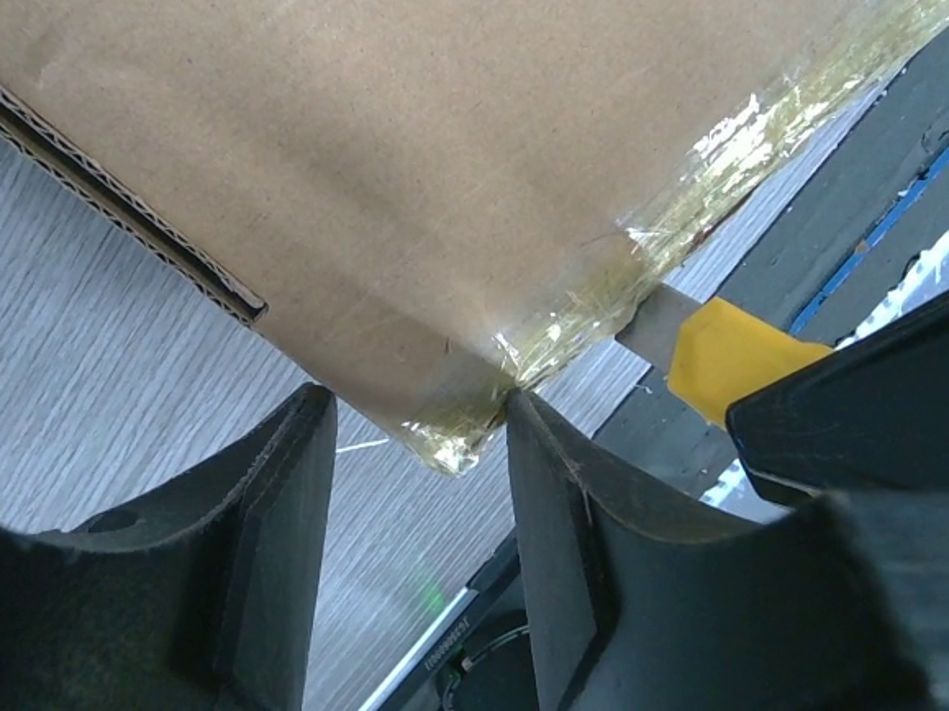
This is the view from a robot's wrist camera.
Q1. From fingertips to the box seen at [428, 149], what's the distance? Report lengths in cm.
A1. Approximately 6.4 cm

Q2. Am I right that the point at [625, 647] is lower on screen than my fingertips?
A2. Yes

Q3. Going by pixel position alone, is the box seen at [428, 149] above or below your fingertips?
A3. Above

